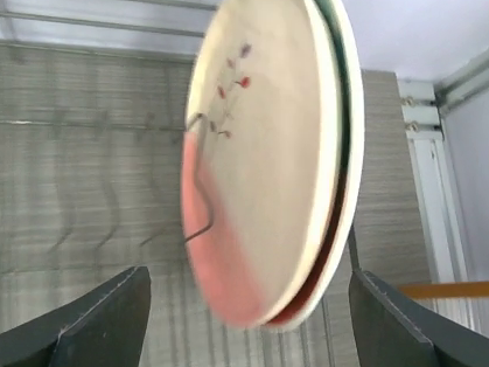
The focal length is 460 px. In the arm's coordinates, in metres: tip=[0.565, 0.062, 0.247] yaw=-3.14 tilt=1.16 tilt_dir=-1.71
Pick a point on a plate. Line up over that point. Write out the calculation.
Plate: at (260, 158)
Spot straight below the gripper: (159, 318)
Error right in the image: about 0.032 m
Error up in the image: about 0.081 m
Image right, in the arm's axes = (cos(yaw), sin(yaw)) = (cos(-3.14), sin(-3.14)) = (-1.000, -0.002)
Image up, in the arm's axes = (-sin(yaw), cos(yaw)) = (0.002, -1.000)
Move = error right * image right + error up * image up = 0.032 * (-1.000, -0.002) + 0.081 * (0.002, -1.000) = (-0.032, -0.081) m
Goal = tip + move = (0.565, 0.062) + (-0.032, -0.081) = (0.533, -0.019) m
Distance to move = sqrt((-0.032)^2 + (-0.081)^2) = 0.087 m
Lined up already (within 0.02 m)? 0.087 >= 0.02, so no
